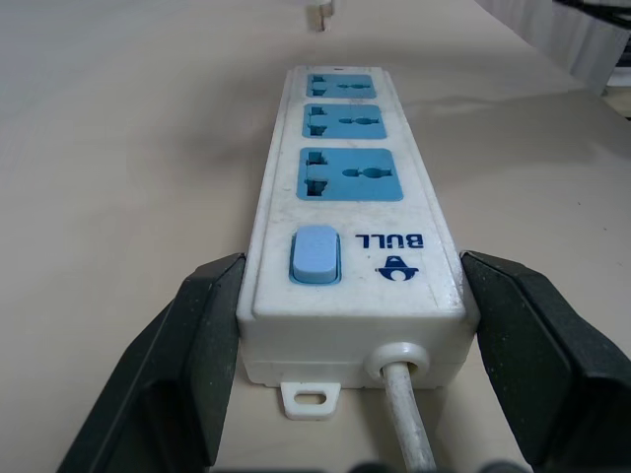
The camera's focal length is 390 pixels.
greater camera distance (the spot at column 482, row 314, the spot at column 142, row 348): spot at column 482, row 314
Distance (the spot at column 212, row 300, the spot at column 324, row 145) (centimeters): 8.9
lens-to-spot at column 324, row 145 distance (centimeters): 14.7
nearer item, the spot at column 554, row 454 vs the spot at column 294, row 95: spot at column 554, row 454
the spot at column 212, row 300 depth (from camera) (centimeters): 7.5
camera range to the spot at column 384, row 123 (centimeters): 16.2
